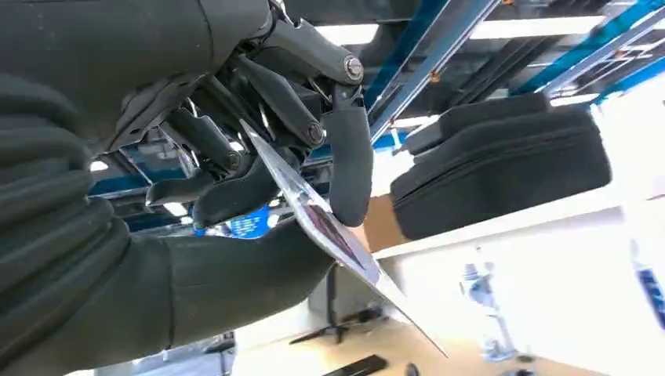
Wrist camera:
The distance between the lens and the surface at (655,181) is 27.2 cm.
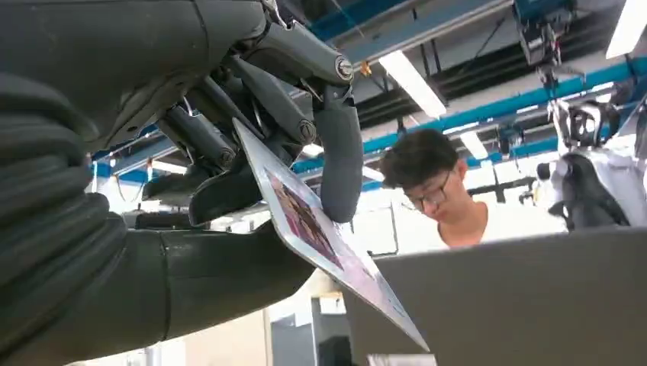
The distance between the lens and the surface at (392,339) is 34.8 cm.
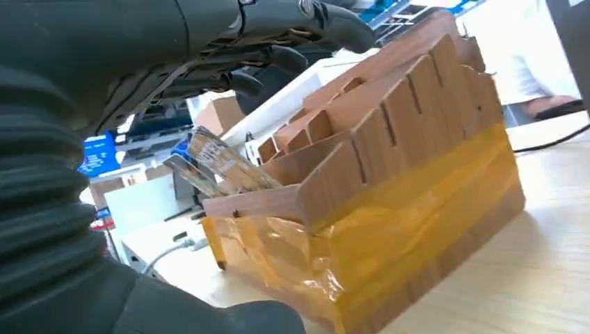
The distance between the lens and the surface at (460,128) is 17.3 cm.
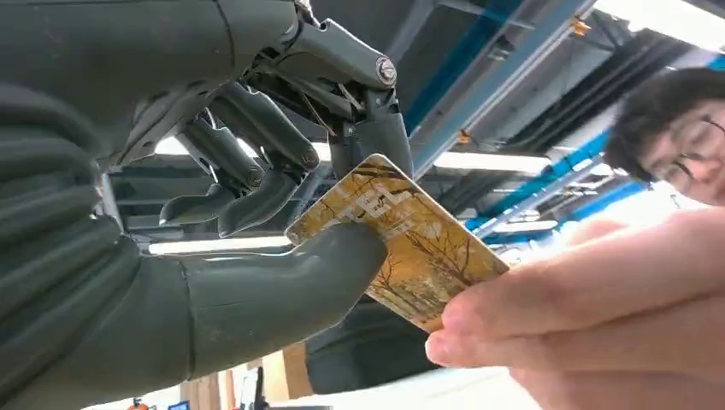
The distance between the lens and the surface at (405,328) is 58.0 cm.
